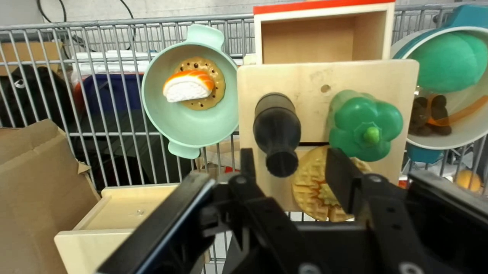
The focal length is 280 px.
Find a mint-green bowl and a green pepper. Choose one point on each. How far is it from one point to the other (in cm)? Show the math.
Mint-green bowl: pixel (195, 128), depth ≈ 35.3 cm
Green pepper: pixel (365, 120), depth ≈ 18.8 cm
Gap across the image ≈ 14.2 cm
Depth gap = 35.3 - 18.8 = 16.5 cm
Distance = √(gap across the image² + depth gap²) = √(14.2² + 16.5²) = 21.8 cm
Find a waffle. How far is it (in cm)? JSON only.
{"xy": [315, 199], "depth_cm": 25.2}
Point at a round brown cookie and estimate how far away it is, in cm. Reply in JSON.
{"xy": [197, 63], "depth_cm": 33.2}
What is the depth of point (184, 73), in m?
0.312
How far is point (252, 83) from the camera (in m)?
0.242
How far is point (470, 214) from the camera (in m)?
0.100
